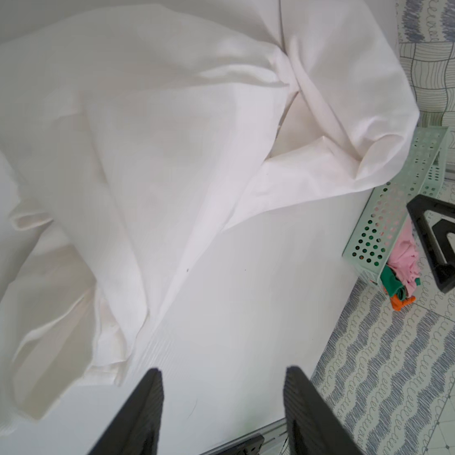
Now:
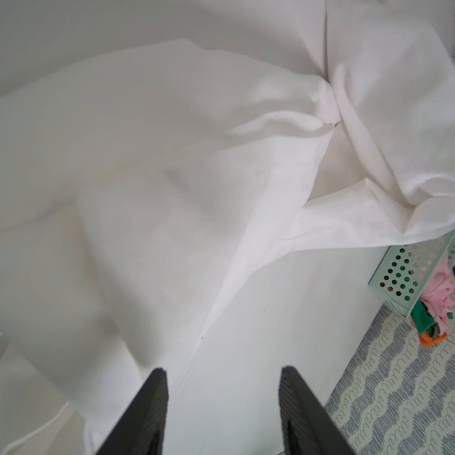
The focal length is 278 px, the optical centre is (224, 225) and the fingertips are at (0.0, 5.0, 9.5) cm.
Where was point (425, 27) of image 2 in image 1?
[358, 2]
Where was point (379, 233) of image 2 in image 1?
[336, 182]
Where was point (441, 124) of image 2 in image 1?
[374, 77]
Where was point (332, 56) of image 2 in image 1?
[287, 31]
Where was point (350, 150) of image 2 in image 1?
[308, 114]
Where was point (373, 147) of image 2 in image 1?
[326, 108]
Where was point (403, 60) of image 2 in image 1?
[341, 29]
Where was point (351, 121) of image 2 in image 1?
[307, 87]
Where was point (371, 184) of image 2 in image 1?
[327, 141]
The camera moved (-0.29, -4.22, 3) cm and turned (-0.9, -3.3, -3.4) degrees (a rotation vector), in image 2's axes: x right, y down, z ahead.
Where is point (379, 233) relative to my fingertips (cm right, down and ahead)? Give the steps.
Match in image 1: (336, 182)
Lens distortion: small, but non-square pixels can throw off triangulation
Estimated depth: about 22.7 cm
Right of the camera = (x - centre x) * depth / focal length = (379 - 224) * 22.7 / 278 = 12.7 cm
Down from the camera = (y - centre y) * depth / focal length = (233 - 225) * 22.7 / 278 = 0.7 cm
From the fingertips = (right, down, depth) - fingertips = (12.7, 0.7, 22.7) - (0.0, 5.0, 9.5) = (12.7, -4.3, 13.2) cm
Would closing now pinch that exact spot? no
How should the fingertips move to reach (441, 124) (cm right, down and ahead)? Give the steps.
Match in image 1: (374, 77)
Lens distortion: small, but non-square pixels can throw off triangulation
Estimated depth: about 17.3 cm
Right of the camera: about 13.6 cm
Down from the camera: about -5.9 cm
From the fingertips = (right, down, depth) - fingertips = (13.6, -5.9, 17.3) - (0.0, 5.0, 9.5) = (13.6, -10.9, 7.8) cm
Would closing now pinch that exact spot? no
